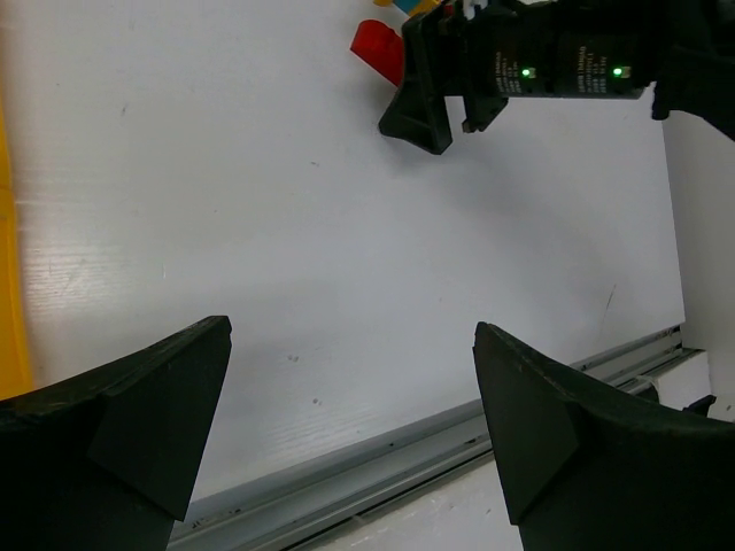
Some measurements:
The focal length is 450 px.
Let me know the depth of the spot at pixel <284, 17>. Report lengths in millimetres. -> I'd say 371 mm.
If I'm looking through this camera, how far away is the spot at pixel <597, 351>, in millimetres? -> Somewhere near 598 mm.
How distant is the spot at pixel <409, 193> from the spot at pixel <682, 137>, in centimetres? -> They're about 61.7 cm apart.
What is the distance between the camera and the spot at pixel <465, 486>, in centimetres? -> It's 44.3 cm away.
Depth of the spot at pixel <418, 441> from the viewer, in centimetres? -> Somewhere near 43.2 cm.
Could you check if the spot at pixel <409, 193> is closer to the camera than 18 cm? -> no
